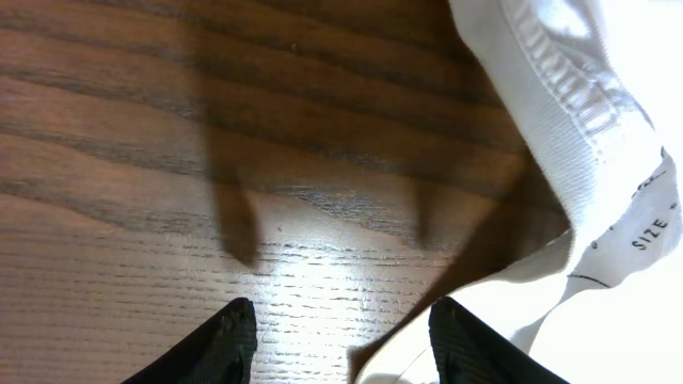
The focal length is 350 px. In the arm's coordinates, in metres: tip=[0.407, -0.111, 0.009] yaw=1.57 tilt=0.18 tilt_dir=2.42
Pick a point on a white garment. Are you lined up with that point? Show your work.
White garment: at (580, 57)
Where the gripper would land: (334, 278)
Error right in the image: about 0.061 m
Error up in the image: about 0.068 m
Image right, in the arm's axes = (cos(yaw), sin(yaw)) = (cos(1.57), sin(1.57)) = (0.001, 1.000)
Image up, in the arm's axes = (-sin(yaw), cos(yaw)) = (-1.000, 0.001)
Move = error right * image right + error up * image up = 0.061 * (0.001, 1.000) + 0.068 * (-1.000, 0.001) = (-0.068, 0.061) m
New position = tip + move = (0.407, -0.111) + (-0.068, 0.061) = (0.339, -0.050) m
Distance to move = sqrt((-0.068)^2 + 0.061^2) = 0.091 m
Lined up (within 0.02 m)? 0.091 >= 0.02, so no
